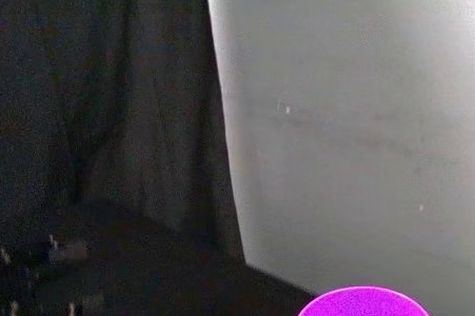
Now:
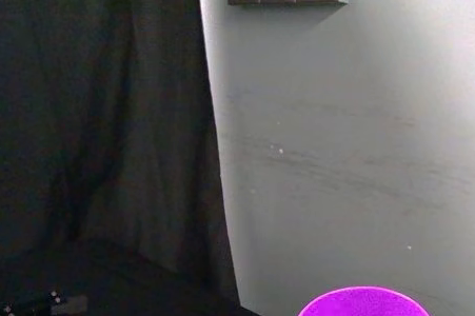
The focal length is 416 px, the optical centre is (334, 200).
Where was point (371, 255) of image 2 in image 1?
[380, 216]
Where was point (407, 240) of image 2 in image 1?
[418, 199]
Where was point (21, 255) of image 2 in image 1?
[24, 213]
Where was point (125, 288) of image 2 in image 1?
[128, 245]
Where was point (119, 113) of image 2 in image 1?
[120, 69]
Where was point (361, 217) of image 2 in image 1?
[371, 176]
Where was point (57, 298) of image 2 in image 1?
[55, 243]
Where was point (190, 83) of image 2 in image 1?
[192, 38]
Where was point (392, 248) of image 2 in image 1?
[402, 208]
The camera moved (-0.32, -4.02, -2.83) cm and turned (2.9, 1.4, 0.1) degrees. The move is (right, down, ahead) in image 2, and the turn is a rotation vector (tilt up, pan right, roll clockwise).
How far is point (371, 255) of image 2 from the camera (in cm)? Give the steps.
Same point in image 1: (380, 216)
Lens distortion: small
Without the rotation = (380, 216) rotated by (-2.9, -1.4, -0.1) degrees = (370, 237)
Disparity in y = 237 - 255 = -18 px
Pixels from centre = 237 - 200 = 37 px
Depth = (focal length × move down - pixels from centre × move ahead) / disparity = (416 × (-4.02) - 37 × (-2.83)) / (-18) = (-1672.32 - (-104.71)) / (-18) = -1567.61 / (-18) = 87.1 cm
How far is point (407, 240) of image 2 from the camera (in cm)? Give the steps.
Same point in image 1: (418, 199)
Lens distortion: small
Without the rotation = (418, 199) rotated by (-2.9, -1.4, -0.1) degrees = (408, 220)
Disparity in y = 220 - 240 = -20 px
Pixels from centre = 220 - 200 = 20 px
Depth = (focal length × move down - pixels from centre × move ahead) / disparity = (416 × (-4.02) - 20 × (-2.83)) / (-20) = (-1672.32 - (-56.6)) / (-20) = -1615.72 / (-20) = 80.8 cm
